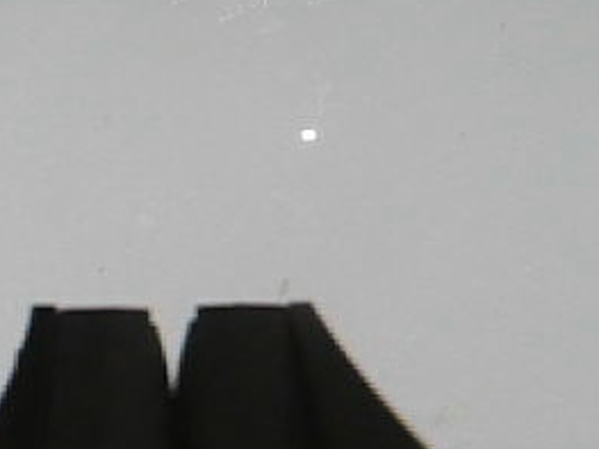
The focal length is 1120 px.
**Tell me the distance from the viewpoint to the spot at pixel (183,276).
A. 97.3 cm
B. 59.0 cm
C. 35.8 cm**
C

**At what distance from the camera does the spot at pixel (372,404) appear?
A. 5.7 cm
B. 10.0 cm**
B

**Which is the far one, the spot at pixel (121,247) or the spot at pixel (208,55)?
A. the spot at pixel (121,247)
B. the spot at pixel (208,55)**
B

